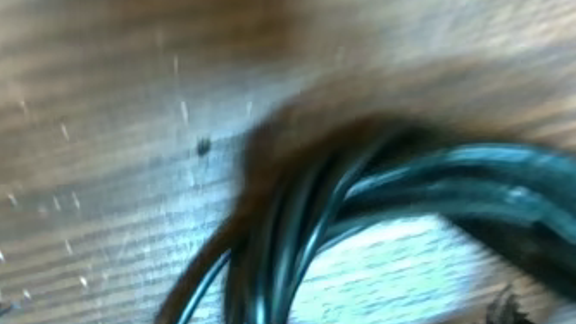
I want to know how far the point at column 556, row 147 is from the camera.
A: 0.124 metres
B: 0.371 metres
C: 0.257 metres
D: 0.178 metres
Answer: A
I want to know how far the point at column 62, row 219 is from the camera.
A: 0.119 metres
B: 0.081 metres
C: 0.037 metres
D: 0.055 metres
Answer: A
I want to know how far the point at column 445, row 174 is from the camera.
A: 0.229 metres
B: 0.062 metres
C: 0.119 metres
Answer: C
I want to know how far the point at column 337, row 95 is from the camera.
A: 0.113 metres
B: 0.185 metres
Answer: A
